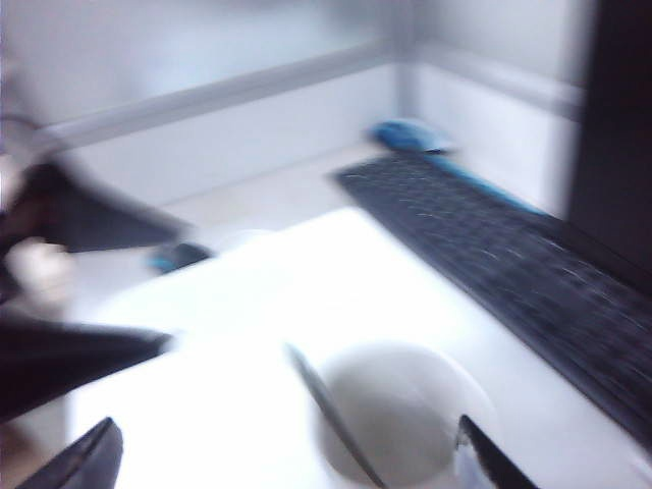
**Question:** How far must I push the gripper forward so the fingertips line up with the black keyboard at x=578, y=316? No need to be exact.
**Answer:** 0.23m

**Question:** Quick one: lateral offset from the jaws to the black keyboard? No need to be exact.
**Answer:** 0.20m right

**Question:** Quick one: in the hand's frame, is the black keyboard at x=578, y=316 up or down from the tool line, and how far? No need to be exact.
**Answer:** 0.16m down

